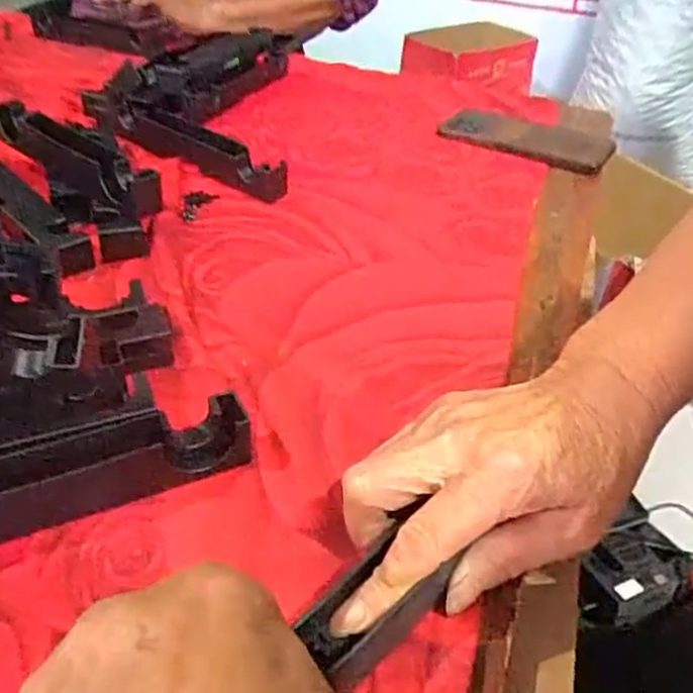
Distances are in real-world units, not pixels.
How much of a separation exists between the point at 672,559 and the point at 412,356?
0.470 m

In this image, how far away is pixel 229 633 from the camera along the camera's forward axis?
0.152 m

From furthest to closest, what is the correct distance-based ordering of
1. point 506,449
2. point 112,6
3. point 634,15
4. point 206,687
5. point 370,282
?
point 634,15 > point 112,6 > point 370,282 > point 506,449 > point 206,687

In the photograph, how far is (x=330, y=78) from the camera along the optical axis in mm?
803

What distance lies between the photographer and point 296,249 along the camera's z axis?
0.507m

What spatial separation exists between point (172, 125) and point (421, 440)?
420 mm

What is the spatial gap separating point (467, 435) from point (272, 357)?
16.0 centimetres

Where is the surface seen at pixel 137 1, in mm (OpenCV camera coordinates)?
(-255, -422, 853)

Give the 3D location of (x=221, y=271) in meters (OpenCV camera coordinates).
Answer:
(-0.085, -0.052, 0.477)

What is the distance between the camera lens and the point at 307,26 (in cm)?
95.2

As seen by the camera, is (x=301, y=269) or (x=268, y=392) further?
(x=301, y=269)

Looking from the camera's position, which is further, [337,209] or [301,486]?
[337,209]

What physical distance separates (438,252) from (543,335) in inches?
4.50

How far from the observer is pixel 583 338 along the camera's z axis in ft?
1.051

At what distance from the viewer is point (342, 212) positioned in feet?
1.811

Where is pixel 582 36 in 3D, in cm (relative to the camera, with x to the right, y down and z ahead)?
(63.3, -83.1, 186.9)

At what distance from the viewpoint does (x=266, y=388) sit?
37.7 centimetres

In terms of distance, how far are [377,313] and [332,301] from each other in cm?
3.3

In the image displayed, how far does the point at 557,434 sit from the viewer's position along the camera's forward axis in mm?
281

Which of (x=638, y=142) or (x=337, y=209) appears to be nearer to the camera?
(x=337, y=209)

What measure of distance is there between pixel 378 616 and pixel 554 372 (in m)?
0.134

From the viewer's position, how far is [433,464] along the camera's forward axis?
281mm

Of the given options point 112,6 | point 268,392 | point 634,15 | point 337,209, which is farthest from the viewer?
point 634,15
